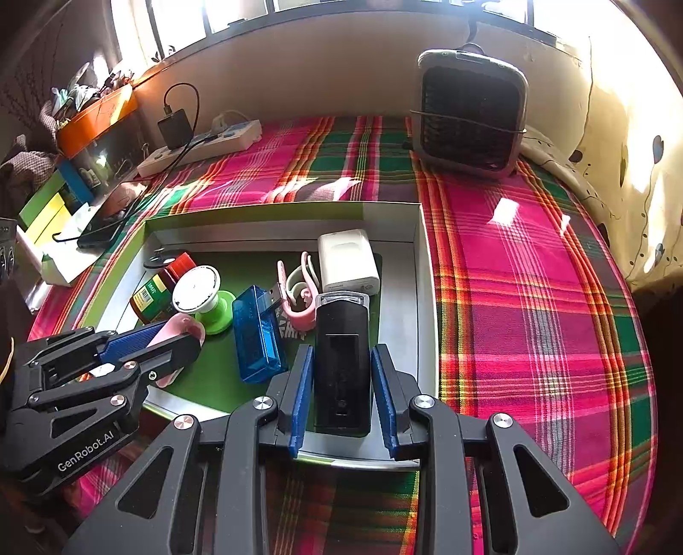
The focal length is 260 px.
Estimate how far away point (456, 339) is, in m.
0.140
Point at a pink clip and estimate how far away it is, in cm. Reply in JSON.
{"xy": [302, 320], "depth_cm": 14.0}
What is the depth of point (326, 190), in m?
0.232
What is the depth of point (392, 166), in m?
0.259
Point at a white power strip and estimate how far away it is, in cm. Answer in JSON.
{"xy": [238, 137], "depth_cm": 31.9}
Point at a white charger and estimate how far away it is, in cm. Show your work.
Location: (347, 261)
Edges: (320, 266), (374, 261)
Apparent size = √((374 - 320)² + (266 - 261)²) = 54 px
Physical size ≈ 3.2 cm
Distance = focal length · physical size / apparent size = 260 · 3.2 / 54 = 15.4 cm
